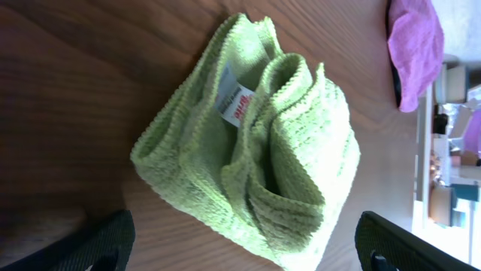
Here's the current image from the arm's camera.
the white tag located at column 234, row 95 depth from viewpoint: 13 centimetres
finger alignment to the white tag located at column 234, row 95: left by 0 centimetres, up by 3 centimetres
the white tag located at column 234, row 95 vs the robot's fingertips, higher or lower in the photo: higher
